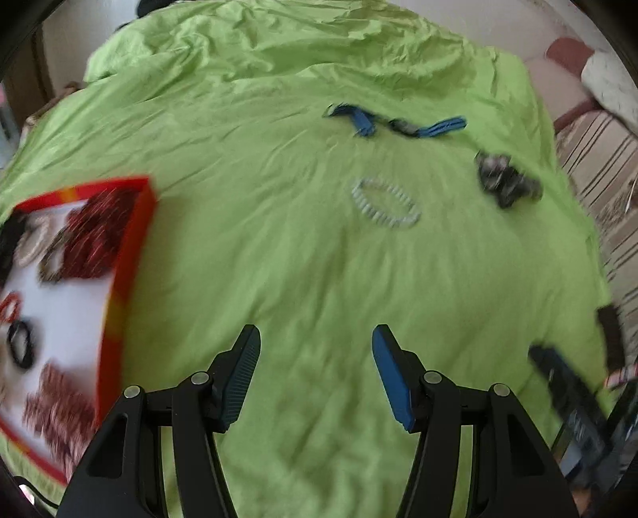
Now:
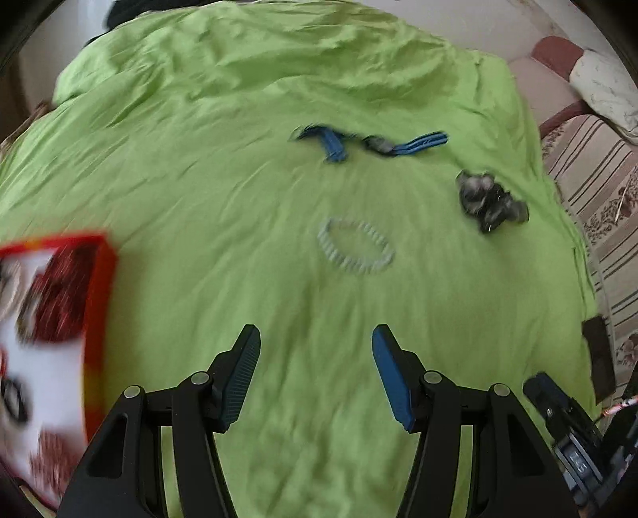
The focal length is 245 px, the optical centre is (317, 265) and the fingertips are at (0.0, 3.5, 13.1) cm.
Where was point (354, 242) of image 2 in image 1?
[384, 200]
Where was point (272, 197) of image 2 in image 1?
[309, 159]
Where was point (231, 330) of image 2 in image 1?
[269, 265]
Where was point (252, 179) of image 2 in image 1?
[291, 144]
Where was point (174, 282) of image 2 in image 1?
[215, 221]
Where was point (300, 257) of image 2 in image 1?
[336, 206]
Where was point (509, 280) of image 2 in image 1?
[526, 253]
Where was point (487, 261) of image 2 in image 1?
[504, 233]
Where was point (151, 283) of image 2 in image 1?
[192, 222]
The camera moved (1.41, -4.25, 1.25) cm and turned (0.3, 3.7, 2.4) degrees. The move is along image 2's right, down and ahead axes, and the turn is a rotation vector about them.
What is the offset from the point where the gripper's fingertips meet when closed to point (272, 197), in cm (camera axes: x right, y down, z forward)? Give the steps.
Same point in image 1: (309, 159)
Lens distortion: too large to triangulate
Depth by eye: about 21.5 cm
Right of the camera: about -4.1 cm
Down from the camera: about -6.2 cm
Offset = (right, down, depth) - fingertips = (-4.1, -6.2, 21.5) - (0.0, 3.5, 13.1) = (-4.1, -9.7, 8.4) cm
Between the fingers? no
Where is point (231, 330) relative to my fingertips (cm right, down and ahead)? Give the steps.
Same point in image 1: (269, 265)
Lens distortion: too large to triangulate
Depth by eye: about 15.4 cm
Right of the camera: about -5.8 cm
Down from the camera: about 4.4 cm
Offset = (right, down, depth) - fingertips = (-5.8, 4.4, 15.4) - (0.0, 3.5, 13.1) = (-5.8, 0.9, 2.3) cm
Between the fingers? no
